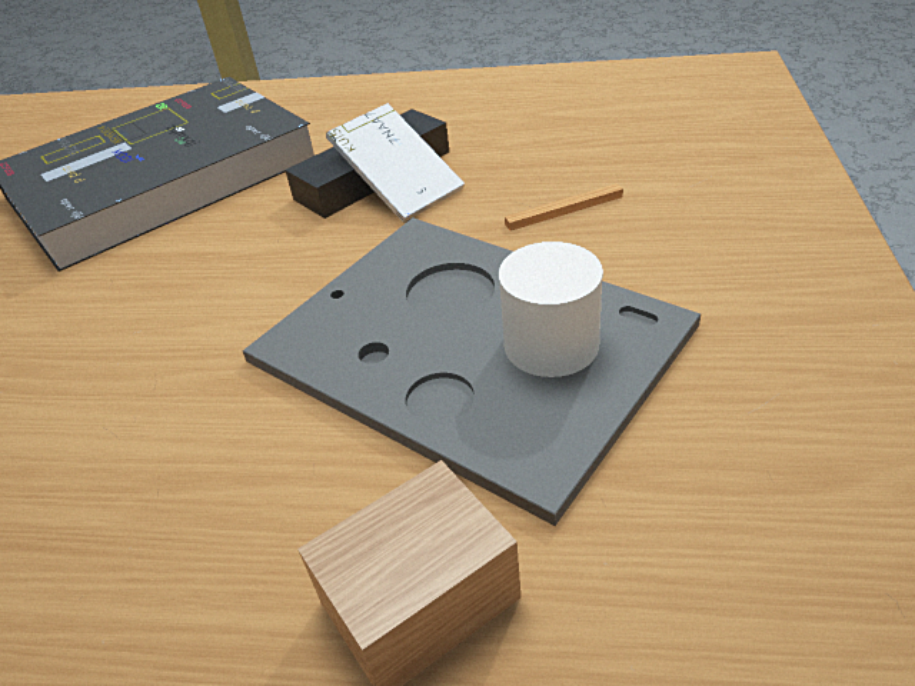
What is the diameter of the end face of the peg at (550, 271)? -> 51 mm
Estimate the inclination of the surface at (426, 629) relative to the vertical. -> 0°
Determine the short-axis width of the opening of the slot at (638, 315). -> 10 mm
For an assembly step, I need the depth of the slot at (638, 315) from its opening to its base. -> 4 mm
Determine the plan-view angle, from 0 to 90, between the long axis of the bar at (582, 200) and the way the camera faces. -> 74°
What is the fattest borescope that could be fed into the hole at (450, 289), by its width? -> 53 mm
